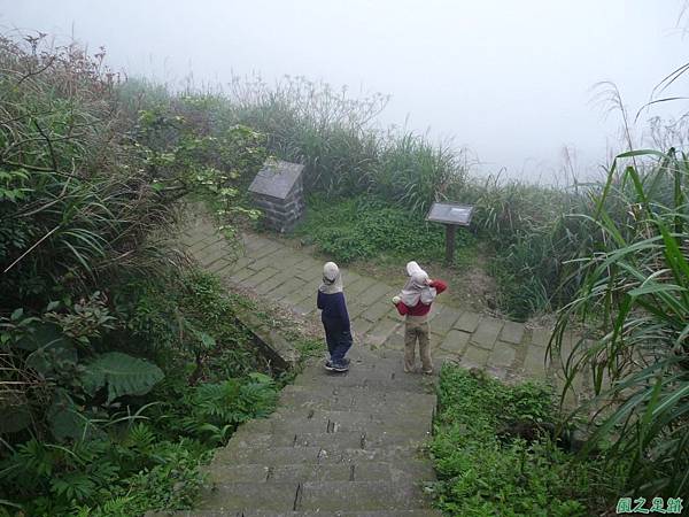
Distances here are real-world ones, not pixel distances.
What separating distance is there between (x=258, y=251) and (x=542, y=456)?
4416 mm

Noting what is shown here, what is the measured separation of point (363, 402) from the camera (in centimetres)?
331

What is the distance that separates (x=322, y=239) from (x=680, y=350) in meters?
4.59

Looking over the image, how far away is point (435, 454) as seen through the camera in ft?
7.73

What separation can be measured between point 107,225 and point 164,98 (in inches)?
248

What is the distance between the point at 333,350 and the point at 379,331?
0.89 m

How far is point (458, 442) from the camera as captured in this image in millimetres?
2486

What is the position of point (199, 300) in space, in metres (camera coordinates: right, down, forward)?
(-1.21, 0.35, 4.28)

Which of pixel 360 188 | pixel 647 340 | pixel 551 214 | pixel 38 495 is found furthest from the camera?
pixel 360 188

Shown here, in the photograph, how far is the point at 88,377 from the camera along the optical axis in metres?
2.69

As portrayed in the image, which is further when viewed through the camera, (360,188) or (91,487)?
(360,188)

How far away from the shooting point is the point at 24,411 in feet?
8.00

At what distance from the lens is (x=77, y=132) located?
324 cm

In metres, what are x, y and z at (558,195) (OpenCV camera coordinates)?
(2.59, -0.76, 6.20)

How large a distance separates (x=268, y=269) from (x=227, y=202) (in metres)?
2.24

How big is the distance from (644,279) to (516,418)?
1.77 meters

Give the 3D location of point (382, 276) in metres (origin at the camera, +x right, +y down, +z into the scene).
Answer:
(0.42, 0.20, 5.63)

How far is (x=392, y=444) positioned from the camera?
104 inches

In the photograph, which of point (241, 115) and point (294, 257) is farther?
point (241, 115)

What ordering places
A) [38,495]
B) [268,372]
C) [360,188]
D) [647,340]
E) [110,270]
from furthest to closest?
[360,188], [268,372], [110,270], [38,495], [647,340]

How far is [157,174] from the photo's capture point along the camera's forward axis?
3.49 metres

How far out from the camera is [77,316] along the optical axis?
8.13ft

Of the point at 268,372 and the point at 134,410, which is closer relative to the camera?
the point at 134,410
